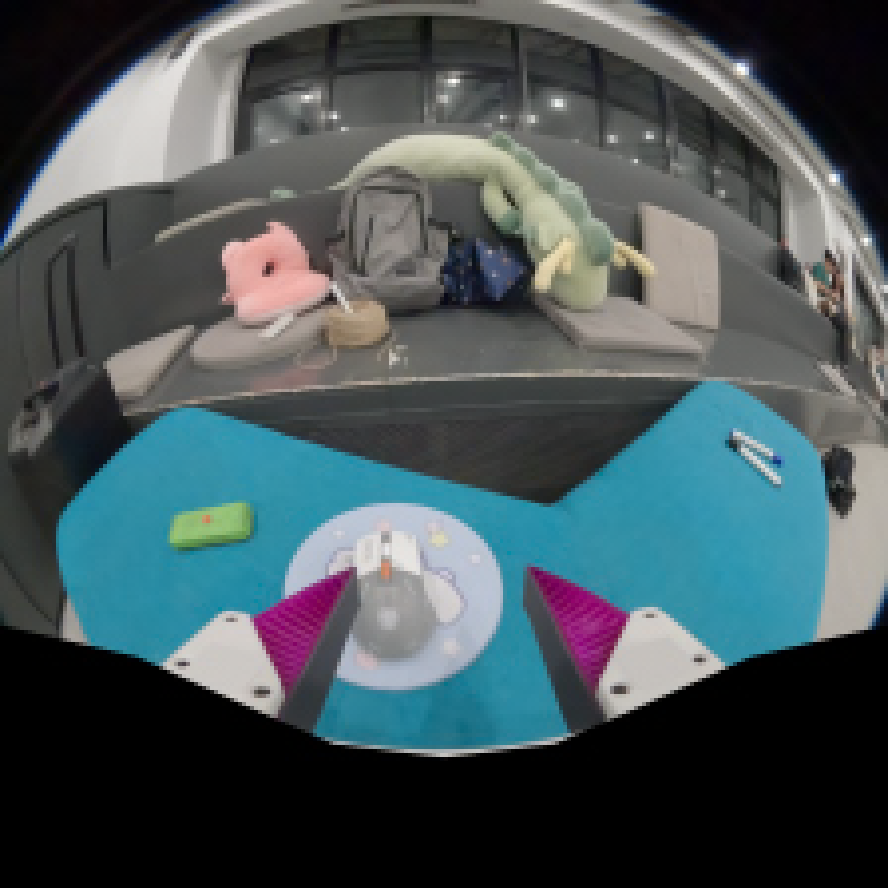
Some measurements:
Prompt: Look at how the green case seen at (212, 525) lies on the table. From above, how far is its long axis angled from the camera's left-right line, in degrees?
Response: 19°

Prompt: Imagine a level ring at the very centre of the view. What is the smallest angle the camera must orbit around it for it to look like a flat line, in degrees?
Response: 38°

